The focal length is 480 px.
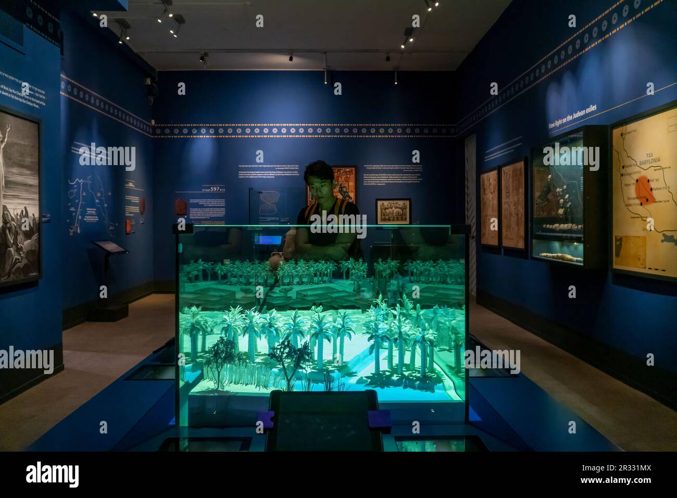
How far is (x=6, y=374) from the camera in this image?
3.54 m

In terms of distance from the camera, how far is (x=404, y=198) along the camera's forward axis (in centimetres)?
914

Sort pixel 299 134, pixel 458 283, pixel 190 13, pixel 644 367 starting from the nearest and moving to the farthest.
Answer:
pixel 458 283, pixel 644 367, pixel 190 13, pixel 299 134

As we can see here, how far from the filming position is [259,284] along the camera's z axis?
1882mm

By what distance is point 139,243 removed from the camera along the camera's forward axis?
28.0ft

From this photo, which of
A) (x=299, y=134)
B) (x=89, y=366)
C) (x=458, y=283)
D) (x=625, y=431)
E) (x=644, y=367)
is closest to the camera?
(x=458, y=283)

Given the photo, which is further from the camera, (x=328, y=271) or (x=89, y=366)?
(x=89, y=366)

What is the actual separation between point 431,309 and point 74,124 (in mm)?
6112

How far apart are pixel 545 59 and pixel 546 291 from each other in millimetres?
2602

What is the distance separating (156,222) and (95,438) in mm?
7749

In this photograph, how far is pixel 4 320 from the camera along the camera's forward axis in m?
3.57

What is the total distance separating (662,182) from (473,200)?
5.49 m

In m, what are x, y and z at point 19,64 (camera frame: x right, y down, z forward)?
(-2.49, -1.44, 3.73)

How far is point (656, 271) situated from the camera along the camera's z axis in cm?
343

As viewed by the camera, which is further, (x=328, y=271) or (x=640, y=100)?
(x=640, y=100)

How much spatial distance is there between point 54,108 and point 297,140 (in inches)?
201

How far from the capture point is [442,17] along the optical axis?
6844mm

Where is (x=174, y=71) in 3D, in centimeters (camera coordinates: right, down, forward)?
(-312, -338, 907)

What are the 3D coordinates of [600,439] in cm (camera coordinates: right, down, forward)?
(105, 77, 192)

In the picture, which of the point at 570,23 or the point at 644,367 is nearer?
the point at 644,367

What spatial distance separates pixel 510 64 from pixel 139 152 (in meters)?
6.29

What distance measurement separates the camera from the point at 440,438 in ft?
5.96
